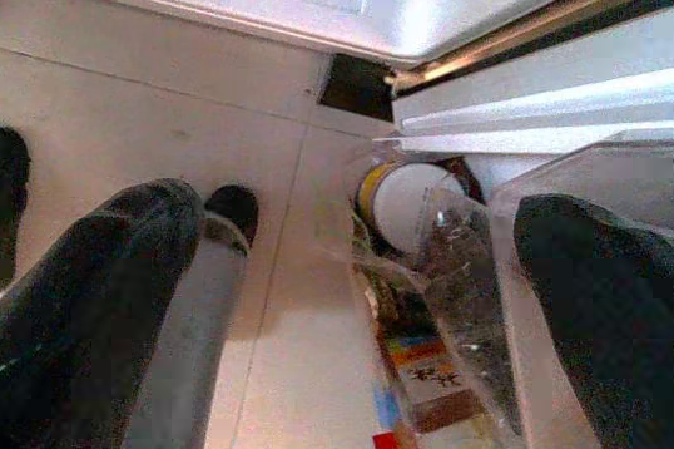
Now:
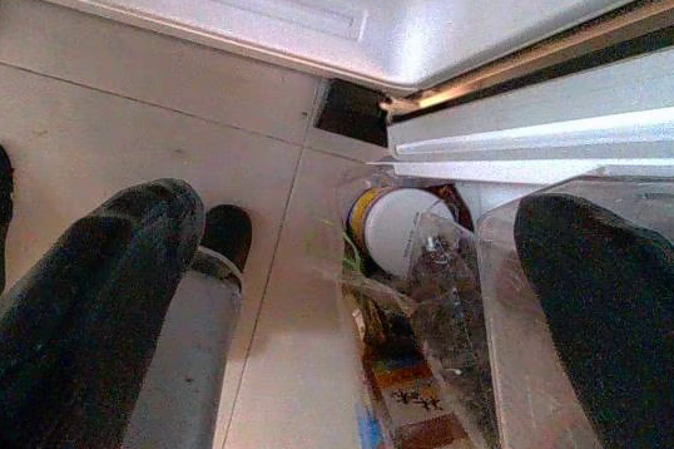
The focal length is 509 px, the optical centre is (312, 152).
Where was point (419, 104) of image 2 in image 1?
[424, 77]
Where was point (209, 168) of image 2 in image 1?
[214, 149]
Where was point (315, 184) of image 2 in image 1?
[320, 162]
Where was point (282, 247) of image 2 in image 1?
[290, 226]
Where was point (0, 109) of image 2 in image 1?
[1, 96]
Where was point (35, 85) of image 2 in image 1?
[35, 70]
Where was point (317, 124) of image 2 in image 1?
[321, 101]
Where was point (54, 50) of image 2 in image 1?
[52, 34]
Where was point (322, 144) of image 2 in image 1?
[327, 121]
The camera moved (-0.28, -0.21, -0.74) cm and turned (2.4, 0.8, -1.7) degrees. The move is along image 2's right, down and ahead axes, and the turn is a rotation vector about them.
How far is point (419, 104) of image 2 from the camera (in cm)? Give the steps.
Match in image 1: (424, 77)
Lens distortion: small
Corrected for the turn = (424, 77) rotated by (-2.4, -0.8, 1.7) degrees = (418, 102)
Shift in y = 102 - 104 = -2 px, too small to triangulate
Depth by eye ≈ 42.7 cm
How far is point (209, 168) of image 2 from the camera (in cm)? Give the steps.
Match in image 1: (214, 149)
Lens distortion: small
Corrected for the turn = (214, 149) rotated by (-2.4, -0.8, 1.7) degrees = (206, 167)
Shift in x = 206 - 209 = -3 px, too small to triangulate
Depth by eye ≈ 62.9 cm
